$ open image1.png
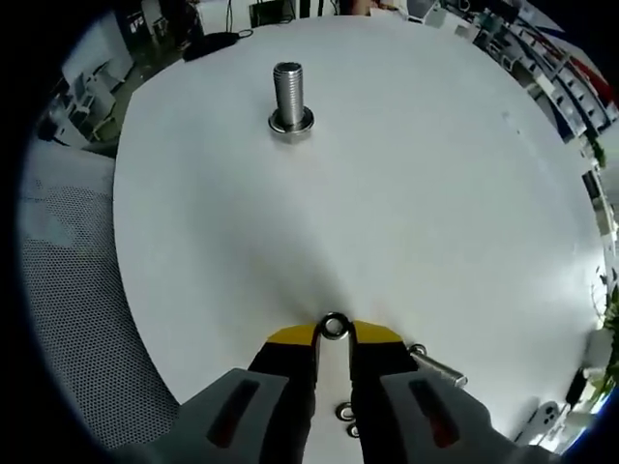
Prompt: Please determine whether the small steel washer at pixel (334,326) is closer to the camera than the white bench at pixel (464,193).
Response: yep

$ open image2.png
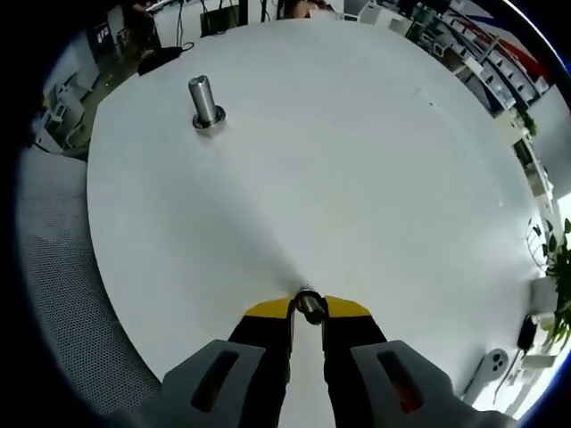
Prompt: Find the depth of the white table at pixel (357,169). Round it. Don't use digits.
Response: eighteen centimetres

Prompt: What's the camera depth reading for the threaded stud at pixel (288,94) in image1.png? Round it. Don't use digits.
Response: eleven centimetres

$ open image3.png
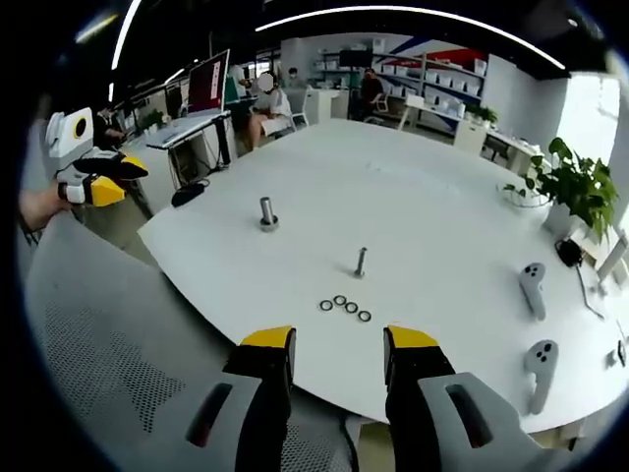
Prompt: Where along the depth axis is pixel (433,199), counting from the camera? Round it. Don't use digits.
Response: forty-nine centimetres

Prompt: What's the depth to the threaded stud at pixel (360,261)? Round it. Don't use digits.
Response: thirty centimetres

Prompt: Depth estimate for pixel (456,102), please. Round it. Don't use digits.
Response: two hundred thirty-three centimetres

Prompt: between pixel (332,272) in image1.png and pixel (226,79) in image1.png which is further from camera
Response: pixel (226,79) in image1.png

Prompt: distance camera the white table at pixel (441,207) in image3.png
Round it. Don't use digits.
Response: forty-seven centimetres

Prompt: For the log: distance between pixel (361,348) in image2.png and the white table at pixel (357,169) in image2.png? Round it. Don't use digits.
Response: sixteen centimetres

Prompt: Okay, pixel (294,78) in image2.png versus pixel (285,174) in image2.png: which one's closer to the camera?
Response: pixel (285,174) in image2.png

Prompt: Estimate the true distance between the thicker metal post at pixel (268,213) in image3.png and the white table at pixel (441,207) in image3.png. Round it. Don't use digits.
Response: forty centimetres

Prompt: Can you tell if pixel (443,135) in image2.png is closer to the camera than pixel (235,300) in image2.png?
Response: nope

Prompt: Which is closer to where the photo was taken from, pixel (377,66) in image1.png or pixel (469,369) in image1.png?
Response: pixel (469,369) in image1.png

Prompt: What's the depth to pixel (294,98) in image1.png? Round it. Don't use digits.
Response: twelve centimetres

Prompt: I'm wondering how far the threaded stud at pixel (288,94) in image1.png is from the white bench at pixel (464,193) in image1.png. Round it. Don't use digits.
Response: seventeen centimetres

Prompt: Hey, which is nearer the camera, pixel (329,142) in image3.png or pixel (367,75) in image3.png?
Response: pixel (329,142) in image3.png

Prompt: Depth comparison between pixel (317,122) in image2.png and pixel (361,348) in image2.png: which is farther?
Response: pixel (317,122) in image2.png

